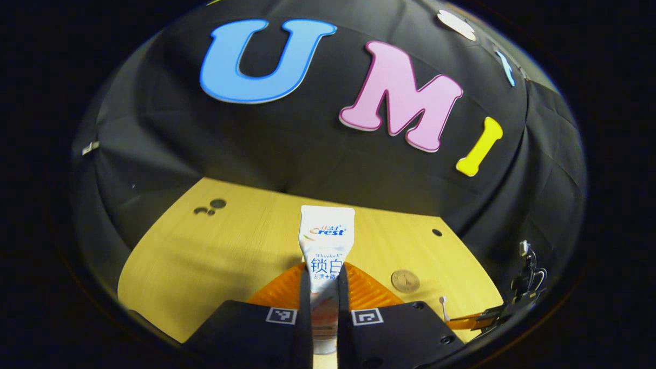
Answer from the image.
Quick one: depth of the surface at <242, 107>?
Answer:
37.0 centimetres.
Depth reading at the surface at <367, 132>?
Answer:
44.8 centimetres.
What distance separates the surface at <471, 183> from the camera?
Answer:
59.4 centimetres.
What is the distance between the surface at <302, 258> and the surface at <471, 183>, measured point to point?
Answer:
77.6 centimetres.
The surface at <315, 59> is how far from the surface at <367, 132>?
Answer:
26.3 centimetres.
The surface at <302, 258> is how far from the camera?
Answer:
35.6 centimetres.
